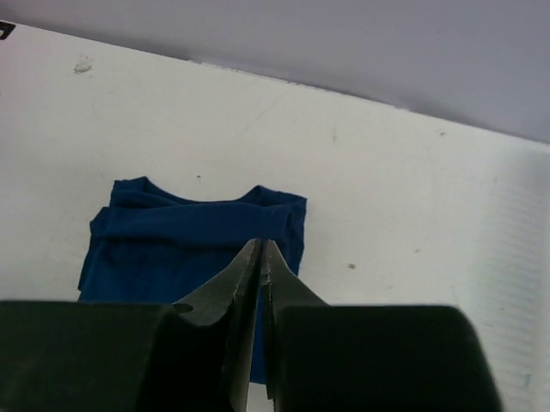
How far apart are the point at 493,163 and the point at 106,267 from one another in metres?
0.455

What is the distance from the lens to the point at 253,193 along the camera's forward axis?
39.2 cm

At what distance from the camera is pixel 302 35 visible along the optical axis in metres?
0.384

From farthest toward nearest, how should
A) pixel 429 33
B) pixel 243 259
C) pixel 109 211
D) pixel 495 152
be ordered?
1. pixel 495 152
2. pixel 109 211
3. pixel 429 33
4. pixel 243 259

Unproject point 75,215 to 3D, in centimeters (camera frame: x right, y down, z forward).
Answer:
(-24.2, 0.5, 40.4)

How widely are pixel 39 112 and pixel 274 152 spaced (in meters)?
0.339

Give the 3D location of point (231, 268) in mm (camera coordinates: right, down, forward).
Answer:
(-14, 18, 107)

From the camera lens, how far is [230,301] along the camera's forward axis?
3.15 inches

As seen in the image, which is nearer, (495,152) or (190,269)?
(190,269)

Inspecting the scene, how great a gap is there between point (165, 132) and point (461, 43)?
353mm

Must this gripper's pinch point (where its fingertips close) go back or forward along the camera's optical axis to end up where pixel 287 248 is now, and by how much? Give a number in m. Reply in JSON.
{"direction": "forward", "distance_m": 0.201}

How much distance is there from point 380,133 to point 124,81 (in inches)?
14.31

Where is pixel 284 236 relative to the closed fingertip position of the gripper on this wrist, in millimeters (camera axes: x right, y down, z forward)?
(16, 9, 193)

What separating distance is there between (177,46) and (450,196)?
41.2 centimetres

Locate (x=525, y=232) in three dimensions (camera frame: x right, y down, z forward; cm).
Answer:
(27.4, 2.3, 36.4)

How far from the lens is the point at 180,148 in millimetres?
430

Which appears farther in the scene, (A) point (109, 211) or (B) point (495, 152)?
(B) point (495, 152)

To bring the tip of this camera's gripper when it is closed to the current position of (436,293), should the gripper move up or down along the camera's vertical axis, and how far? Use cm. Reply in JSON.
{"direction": "down", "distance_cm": 6.8}

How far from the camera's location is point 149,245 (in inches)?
14.20

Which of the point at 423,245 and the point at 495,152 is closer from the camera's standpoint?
the point at 423,245

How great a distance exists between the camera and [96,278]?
0.347 m

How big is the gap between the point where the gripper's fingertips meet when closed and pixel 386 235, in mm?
257

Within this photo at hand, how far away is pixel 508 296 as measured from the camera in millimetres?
340

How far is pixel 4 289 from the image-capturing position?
0.374 metres

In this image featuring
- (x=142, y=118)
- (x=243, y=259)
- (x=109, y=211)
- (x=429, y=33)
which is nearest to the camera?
(x=243, y=259)

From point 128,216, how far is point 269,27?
0.880 ft

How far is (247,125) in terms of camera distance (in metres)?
0.436
